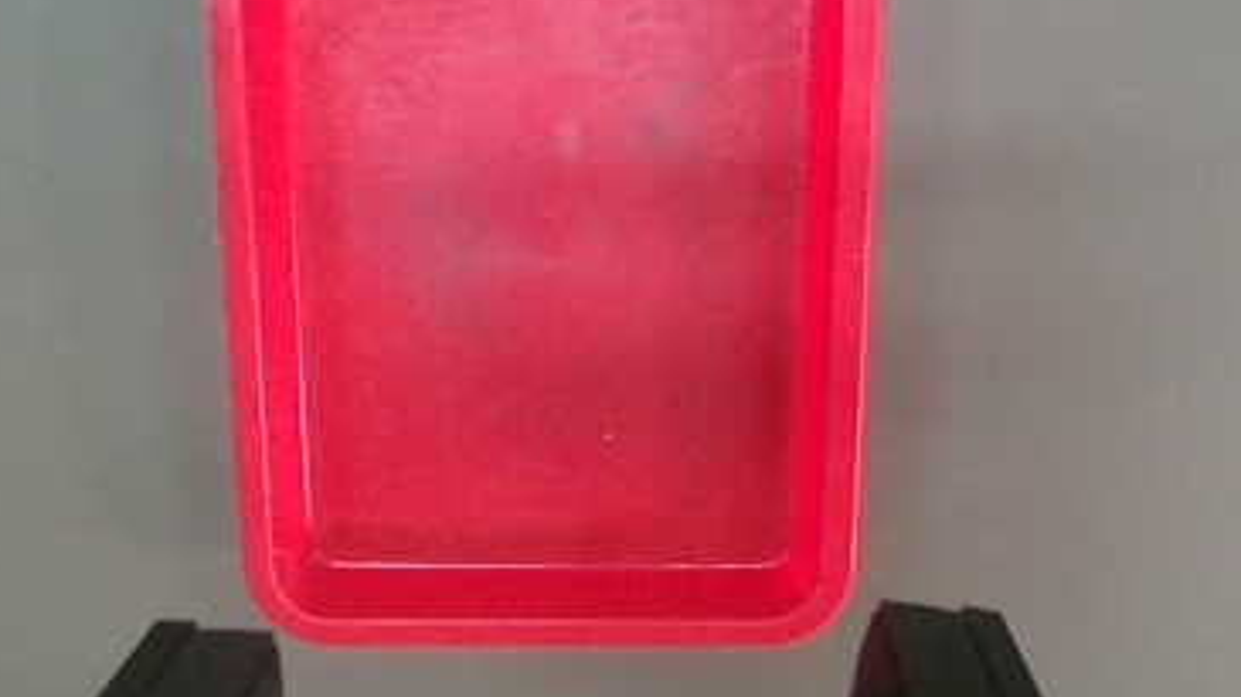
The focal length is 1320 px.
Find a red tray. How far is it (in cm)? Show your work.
Pixel: (542, 107)
Opposite edges: (225, 249), (864, 257)
Size in pixels = √((864 − 225)² + (257 − 249)²) = 639 px
Physical size ≈ 26.1 cm
Distance = focal length × physical size ÷ size in pixels = 1320 × 26.1 ÷ 639 = 53.9 cm
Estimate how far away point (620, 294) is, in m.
0.57
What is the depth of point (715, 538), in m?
0.59
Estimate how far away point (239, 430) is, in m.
0.55
